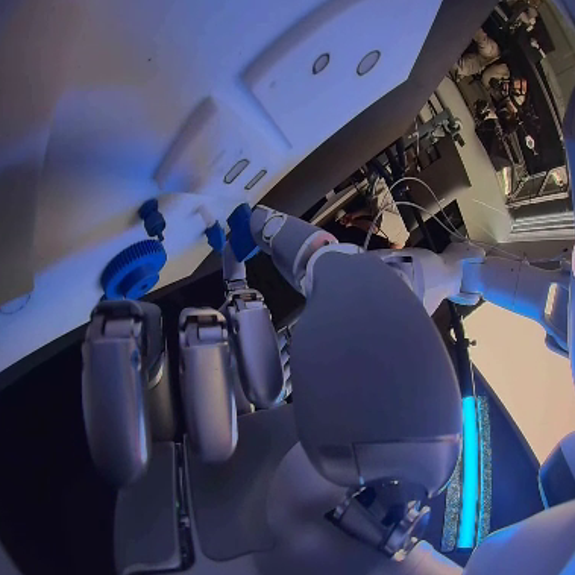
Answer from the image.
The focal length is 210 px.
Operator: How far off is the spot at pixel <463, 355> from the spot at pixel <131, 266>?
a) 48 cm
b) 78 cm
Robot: b)
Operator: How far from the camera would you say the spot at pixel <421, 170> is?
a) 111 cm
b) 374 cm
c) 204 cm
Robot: a)
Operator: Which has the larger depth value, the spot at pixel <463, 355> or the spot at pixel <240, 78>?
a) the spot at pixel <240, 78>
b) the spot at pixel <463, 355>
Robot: b)
